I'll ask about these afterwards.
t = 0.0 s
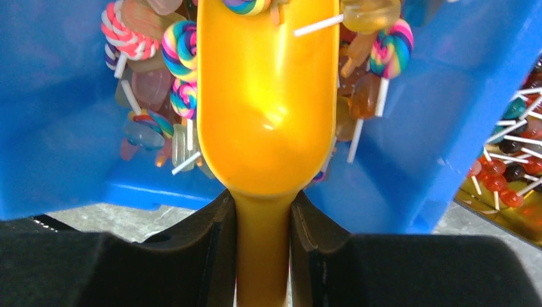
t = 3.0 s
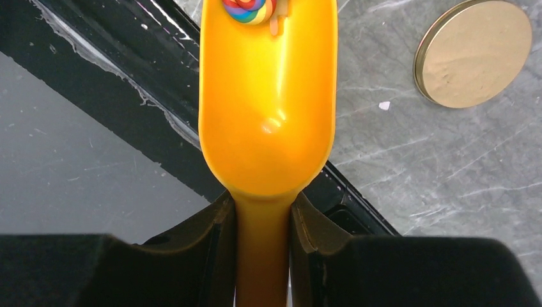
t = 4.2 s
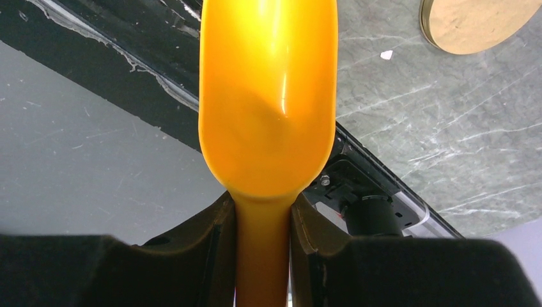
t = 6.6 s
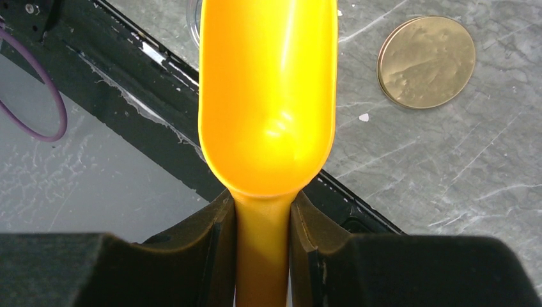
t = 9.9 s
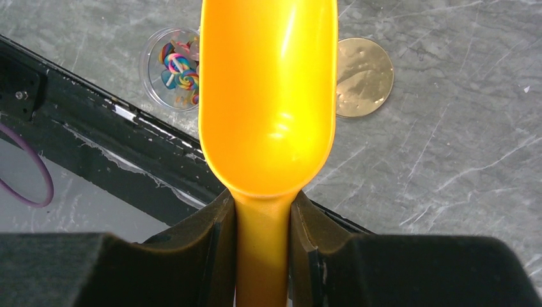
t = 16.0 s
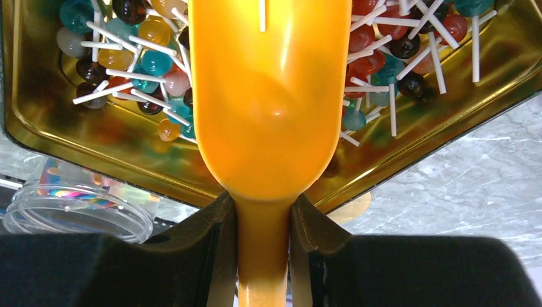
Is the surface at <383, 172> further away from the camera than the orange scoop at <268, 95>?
yes

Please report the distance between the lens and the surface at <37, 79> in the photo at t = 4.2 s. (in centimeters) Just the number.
23.1

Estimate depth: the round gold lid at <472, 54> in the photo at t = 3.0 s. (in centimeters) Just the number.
21.6

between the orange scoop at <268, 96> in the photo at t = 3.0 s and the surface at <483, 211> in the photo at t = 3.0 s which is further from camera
surface at <483, 211> in the photo at t = 3.0 s

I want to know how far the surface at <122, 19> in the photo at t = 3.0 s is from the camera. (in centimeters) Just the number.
20.9

